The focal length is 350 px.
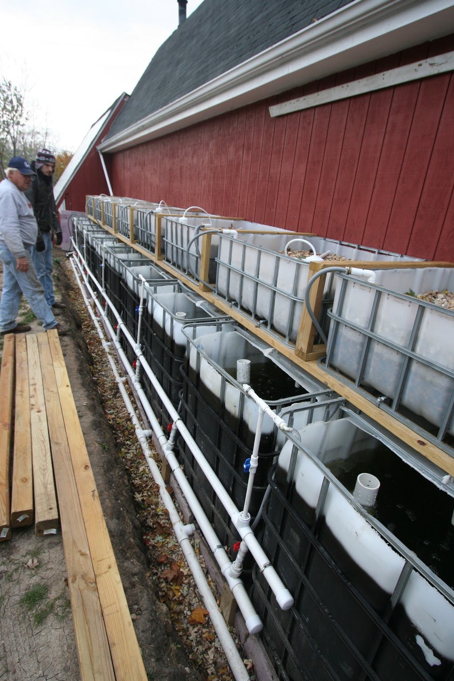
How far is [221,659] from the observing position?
2.60 meters

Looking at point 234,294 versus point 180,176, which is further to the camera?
point 180,176

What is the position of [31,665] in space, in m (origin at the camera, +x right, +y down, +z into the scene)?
(-1.09, 1.81, 1.95)

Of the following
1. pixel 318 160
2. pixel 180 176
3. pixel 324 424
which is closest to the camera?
pixel 324 424

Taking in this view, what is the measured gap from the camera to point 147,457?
13.6ft

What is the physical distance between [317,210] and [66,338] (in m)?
4.41

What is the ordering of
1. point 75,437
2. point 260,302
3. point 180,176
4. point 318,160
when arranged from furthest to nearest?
point 180,176
point 318,160
point 75,437
point 260,302

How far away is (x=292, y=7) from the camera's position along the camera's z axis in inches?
171

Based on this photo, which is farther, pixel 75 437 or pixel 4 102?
pixel 4 102

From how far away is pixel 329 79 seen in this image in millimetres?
3812

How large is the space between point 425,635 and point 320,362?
55.9 inches

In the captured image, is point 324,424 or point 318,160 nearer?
point 324,424

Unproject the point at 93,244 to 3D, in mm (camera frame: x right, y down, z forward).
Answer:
(-3259, -2341, 8591)

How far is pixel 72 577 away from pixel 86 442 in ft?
5.71

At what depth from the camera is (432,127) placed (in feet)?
9.50

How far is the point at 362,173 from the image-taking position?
3.54m

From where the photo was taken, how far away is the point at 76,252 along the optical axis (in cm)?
1289

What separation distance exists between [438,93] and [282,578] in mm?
3771

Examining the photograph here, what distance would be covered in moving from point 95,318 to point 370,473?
7.23 metres

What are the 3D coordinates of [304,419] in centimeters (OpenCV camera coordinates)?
(49, 51, 223)

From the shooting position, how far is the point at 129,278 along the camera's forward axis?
5.42 m

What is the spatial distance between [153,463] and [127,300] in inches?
106

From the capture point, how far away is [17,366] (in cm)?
450
